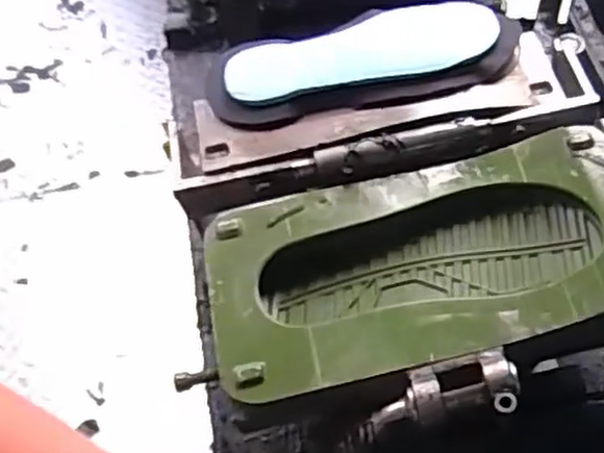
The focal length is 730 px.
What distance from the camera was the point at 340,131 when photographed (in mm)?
622

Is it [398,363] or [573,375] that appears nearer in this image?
[398,363]

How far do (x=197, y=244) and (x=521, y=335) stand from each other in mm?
401

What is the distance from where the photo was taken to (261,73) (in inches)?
25.83

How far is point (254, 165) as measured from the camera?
2.052 ft

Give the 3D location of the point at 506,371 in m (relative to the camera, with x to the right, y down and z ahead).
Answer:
(0.139, 0.099, 0.479)

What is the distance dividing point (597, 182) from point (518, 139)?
9.0 cm

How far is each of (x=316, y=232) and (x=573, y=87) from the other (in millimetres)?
272

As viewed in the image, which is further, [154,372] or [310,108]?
[154,372]

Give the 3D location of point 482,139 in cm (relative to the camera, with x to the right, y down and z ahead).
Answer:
(15.2, -7.4, 60.3)

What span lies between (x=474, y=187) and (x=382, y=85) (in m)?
0.12

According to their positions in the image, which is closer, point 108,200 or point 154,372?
point 154,372

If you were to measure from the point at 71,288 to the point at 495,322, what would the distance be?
124.8 centimetres

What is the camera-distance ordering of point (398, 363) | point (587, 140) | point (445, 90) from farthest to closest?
point (445, 90) > point (587, 140) > point (398, 363)

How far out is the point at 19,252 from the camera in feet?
5.44

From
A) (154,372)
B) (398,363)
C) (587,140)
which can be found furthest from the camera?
(154,372)

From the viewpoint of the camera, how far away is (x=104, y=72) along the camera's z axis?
6.335 ft

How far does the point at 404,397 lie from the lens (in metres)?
0.49

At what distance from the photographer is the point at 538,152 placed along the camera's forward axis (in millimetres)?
575

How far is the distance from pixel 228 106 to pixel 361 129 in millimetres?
118

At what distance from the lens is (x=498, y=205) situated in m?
0.59

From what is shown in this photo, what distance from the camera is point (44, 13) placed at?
2073 millimetres

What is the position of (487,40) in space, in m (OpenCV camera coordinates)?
(0.165, -0.167, 0.638)
